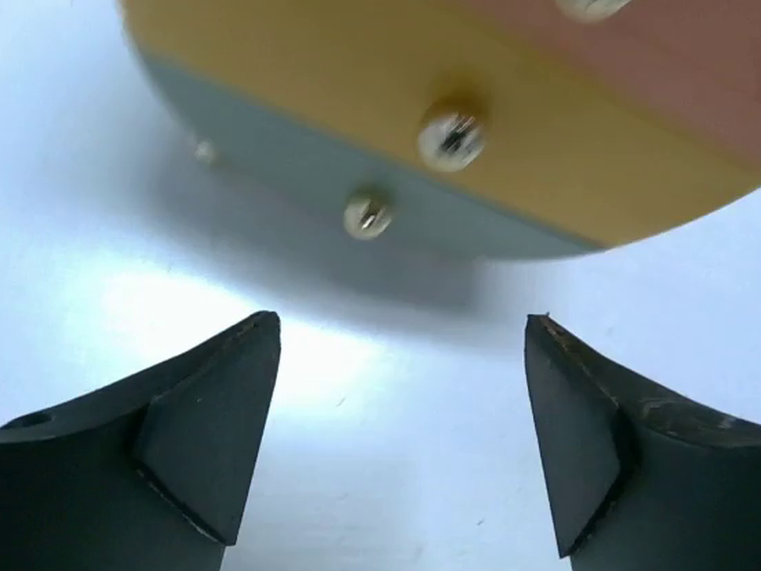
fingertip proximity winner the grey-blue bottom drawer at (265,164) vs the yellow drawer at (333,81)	The yellow drawer
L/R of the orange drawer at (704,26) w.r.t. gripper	Right
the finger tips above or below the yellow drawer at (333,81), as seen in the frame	Below
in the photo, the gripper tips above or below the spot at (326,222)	Below
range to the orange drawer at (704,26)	12.7 cm
